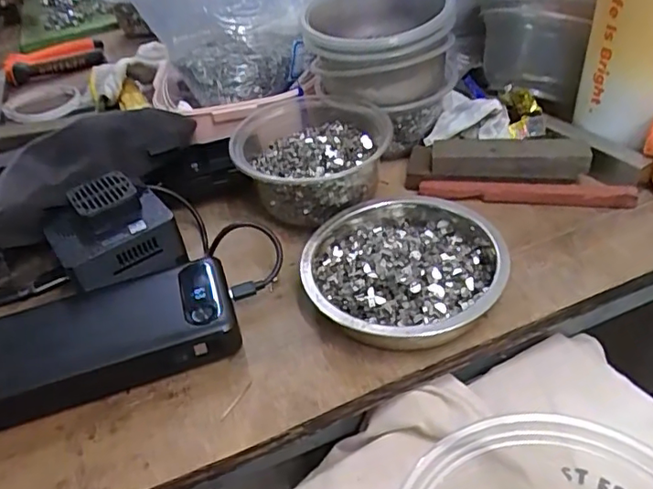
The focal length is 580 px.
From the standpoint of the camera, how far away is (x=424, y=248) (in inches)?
14.07

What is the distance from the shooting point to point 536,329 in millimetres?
346

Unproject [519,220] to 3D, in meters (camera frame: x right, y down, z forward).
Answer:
(0.137, -0.017, 0.411)

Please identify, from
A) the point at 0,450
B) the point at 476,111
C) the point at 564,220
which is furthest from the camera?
the point at 476,111

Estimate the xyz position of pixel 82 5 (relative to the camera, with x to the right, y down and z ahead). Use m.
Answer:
(-0.429, -0.420, 1.001)

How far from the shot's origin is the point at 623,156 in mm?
411

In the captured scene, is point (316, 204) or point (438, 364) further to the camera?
point (316, 204)

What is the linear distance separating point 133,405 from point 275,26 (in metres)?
0.35

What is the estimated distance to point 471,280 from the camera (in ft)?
1.15

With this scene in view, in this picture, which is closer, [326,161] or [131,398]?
[131,398]

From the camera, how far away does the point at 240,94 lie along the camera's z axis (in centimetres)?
50.4

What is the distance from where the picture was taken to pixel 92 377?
0.32 metres

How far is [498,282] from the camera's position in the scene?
0.33m

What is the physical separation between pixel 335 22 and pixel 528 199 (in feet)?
0.73

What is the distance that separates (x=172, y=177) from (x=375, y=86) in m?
0.18

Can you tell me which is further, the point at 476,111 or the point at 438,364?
the point at 476,111

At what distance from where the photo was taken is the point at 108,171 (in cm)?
41.9

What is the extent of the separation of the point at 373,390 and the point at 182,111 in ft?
1.02

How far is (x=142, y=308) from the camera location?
0.36 metres

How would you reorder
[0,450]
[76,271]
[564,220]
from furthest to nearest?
[564,220], [76,271], [0,450]

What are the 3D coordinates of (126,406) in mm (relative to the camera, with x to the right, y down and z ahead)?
(-114, 93, 330)

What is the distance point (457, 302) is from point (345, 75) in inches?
7.82

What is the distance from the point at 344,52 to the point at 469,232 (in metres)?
0.16
